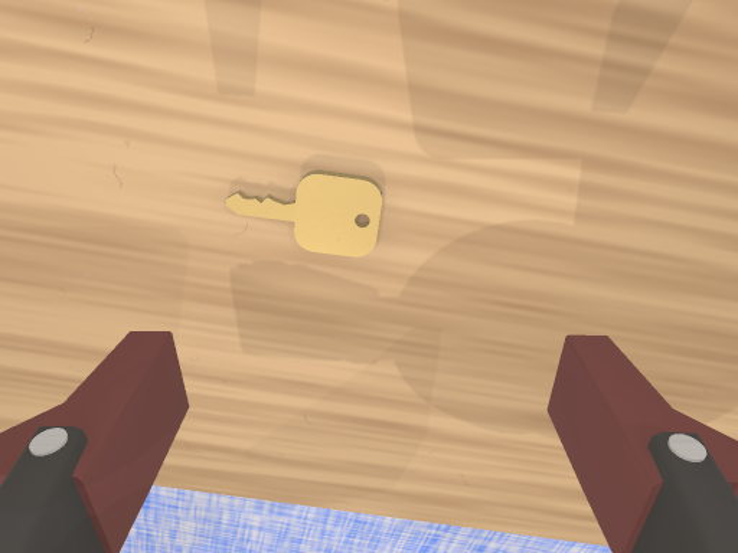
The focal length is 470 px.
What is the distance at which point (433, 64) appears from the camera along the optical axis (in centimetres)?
10.9

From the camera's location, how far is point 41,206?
131 millimetres

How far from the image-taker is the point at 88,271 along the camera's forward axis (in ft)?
0.461

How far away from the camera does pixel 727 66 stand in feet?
0.354

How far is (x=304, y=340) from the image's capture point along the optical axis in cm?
15.1

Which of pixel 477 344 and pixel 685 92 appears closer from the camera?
pixel 685 92

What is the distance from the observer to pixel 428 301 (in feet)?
0.468

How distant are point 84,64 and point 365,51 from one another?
0.066m

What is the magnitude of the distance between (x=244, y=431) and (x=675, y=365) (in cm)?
14.8

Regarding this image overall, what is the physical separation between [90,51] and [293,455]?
0.471ft

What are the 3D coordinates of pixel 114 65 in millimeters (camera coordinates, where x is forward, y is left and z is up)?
(112, 60, 50)

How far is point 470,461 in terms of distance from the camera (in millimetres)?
178

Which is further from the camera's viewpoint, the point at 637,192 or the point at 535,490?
the point at 535,490

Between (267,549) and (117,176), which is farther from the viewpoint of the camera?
(267,549)

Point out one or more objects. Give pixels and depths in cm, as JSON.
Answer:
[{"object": "key", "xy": [323, 212], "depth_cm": 12.5}]

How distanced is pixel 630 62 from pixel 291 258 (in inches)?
3.82

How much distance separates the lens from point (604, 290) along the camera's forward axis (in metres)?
0.139

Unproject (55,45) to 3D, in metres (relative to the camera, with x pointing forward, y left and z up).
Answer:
(0.110, 0.073, 0.054)
